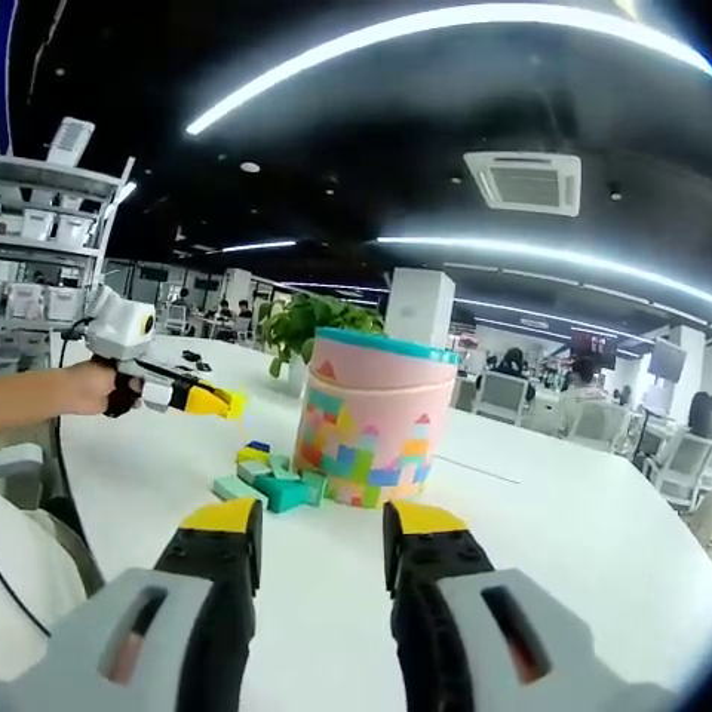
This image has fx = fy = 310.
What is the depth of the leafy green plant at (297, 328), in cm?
86.4
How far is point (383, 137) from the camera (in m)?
2.11
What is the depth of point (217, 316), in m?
5.74
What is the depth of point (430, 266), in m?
5.19
